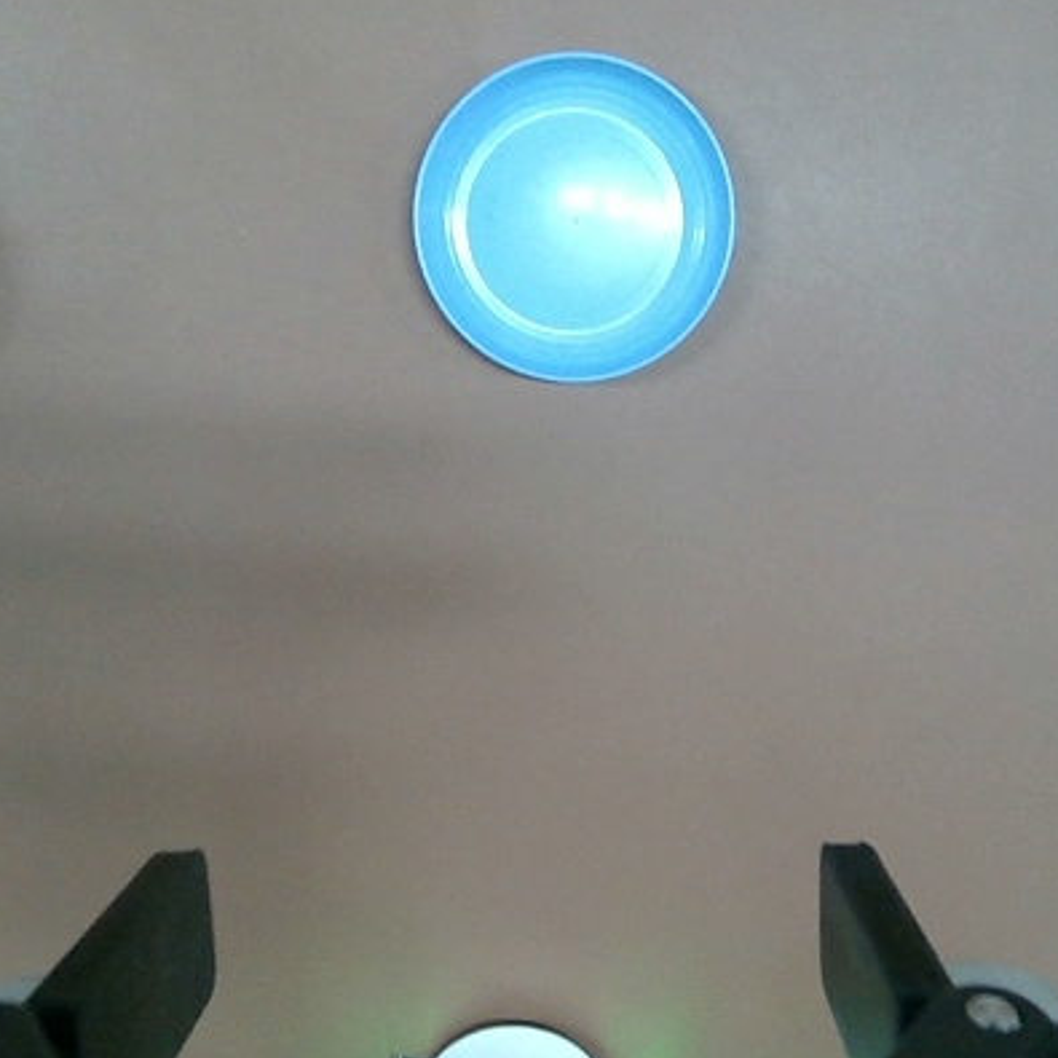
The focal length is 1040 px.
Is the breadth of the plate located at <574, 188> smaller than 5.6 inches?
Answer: no
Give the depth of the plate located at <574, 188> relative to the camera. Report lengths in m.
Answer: Roughly 0.653 meters from the viewpoint.
